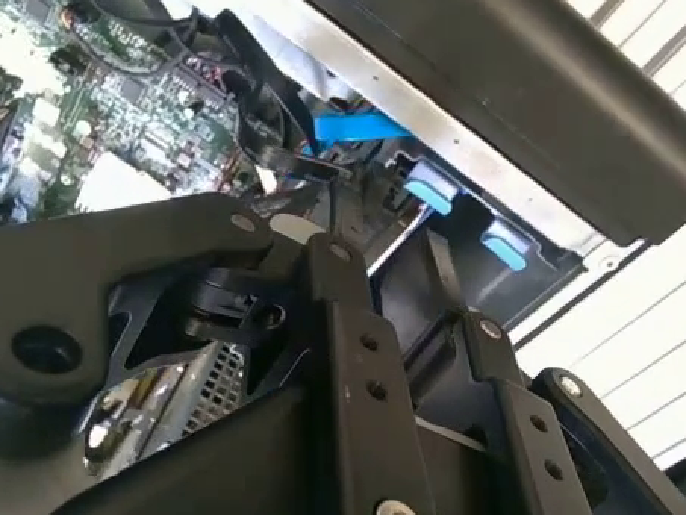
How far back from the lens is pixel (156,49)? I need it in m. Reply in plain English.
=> The distance between the camera and pixel (156,49) comes out to 0.319 m.
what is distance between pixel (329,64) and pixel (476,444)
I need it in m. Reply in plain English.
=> Pixel (329,64) and pixel (476,444) sit about 0.105 m from each other.
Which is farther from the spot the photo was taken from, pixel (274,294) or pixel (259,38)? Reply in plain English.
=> Between pixel (259,38) and pixel (274,294), the one that lies farther from the camera is pixel (259,38).
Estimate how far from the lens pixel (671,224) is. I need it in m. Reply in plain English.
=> Pixel (671,224) sits 0.167 m from the camera.
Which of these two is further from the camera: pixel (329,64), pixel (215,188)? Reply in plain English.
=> From the camera's viewpoint, the farther of pixel (329,64) and pixel (215,188) is pixel (215,188).
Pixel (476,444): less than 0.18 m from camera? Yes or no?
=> Yes
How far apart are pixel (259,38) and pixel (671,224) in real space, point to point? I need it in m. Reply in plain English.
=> Taking depth into account, pixel (259,38) and pixel (671,224) are 0.155 m apart.
